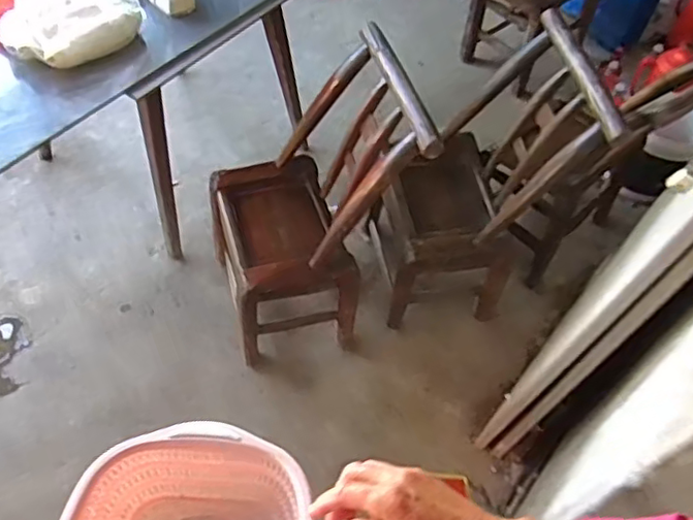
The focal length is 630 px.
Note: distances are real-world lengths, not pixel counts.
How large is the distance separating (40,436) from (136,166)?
1005 mm

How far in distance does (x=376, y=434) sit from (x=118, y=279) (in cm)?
92.0

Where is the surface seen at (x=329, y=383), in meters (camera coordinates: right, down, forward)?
(-0.046, 0.336, 1.692)

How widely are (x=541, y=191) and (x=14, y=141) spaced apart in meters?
1.23

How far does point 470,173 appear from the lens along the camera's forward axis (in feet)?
5.92

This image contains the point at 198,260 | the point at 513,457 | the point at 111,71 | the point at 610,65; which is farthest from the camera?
the point at 610,65

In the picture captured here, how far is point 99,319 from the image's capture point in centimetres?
181.3

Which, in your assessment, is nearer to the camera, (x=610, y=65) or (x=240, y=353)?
(x=240, y=353)

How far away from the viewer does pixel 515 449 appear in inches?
63.97

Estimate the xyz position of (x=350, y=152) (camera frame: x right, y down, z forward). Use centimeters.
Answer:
(0.8, -26.5, 157.1)

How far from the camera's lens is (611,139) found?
4.544 ft

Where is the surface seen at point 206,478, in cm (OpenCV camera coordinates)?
(-14.9, 23.2, 64.8)

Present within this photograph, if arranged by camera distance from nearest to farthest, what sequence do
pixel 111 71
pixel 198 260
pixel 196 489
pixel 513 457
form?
pixel 196 489
pixel 111 71
pixel 513 457
pixel 198 260

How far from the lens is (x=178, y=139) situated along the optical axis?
2.43m

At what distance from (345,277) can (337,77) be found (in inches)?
19.84

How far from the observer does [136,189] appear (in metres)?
2.12

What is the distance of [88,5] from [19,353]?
3.188 feet

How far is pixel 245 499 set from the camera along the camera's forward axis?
0.65 metres

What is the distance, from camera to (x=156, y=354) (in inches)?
69.13

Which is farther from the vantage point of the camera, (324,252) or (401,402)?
(401,402)

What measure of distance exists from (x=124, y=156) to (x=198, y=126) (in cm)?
37.2

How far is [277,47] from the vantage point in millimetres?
2024

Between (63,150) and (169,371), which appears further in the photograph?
(63,150)
